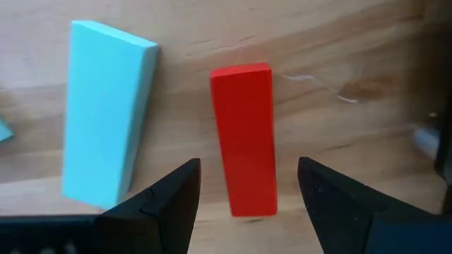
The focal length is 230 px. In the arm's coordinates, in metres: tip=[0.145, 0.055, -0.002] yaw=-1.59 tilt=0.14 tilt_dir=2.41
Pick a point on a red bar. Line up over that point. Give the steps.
Red bar: at (243, 134)
Spot straight below the gripper: (252, 166)
Error right in the image ≈ -0.004 m
Error up in the image ≈ 0.017 m
Image right, in the arm's axes = (cos(yaw), sin(yaw)) = (cos(-1.59), sin(-1.59)) = (-0.019, -1.000)
Image up, in the arm's axes = (-sin(yaw), cos(yaw)) = (1.000, -0.019)
Move = error right × image right + error up × image up = -0.004 × (-0.019, -1.000) + 0.017 × (1.000, -0.019) = (0.017, 0.004) m
Target = tip + move = (0.145, 0.055) + (0.017, 0.004) = (0.162, 0.059) m
Distance to move = √(0.017² + 0.004²) = 0.017 m
Lined up to begin with (within 0.02 m)? 0.017 < 0.02, so yes
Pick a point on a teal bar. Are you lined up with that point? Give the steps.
Teal bar: at (106, 112)
Spot straight below the gripper: (252, 166)
Error right in the image ≈ -0.067 m
Error up in the image ≈ 0.025 m
Image right, in the arm's axes = (cos(yaw), sin(yaw)) = (cos(-1.59), sin(-1.59)) = (-0.019, -1.000)
Image up, in the arm's axes = (-sin(yaw), cos(yaw)) = (1.000, -0.019)
Move = error right × image right + error up × image up = -0.067 × (-0.019, -1.000) + 0.025 × (1.000, -0.019) = (0.026, 0.067) m
Target = tip + move = (0.145, 0.055) + (0.026, 0.067) = (0.171, 0.122) m
Distance to move = √(0.026² + 0.067²) = 0.072 m
Lined up (within 0.02 m)? 0.072 ≥ 0.02, so no
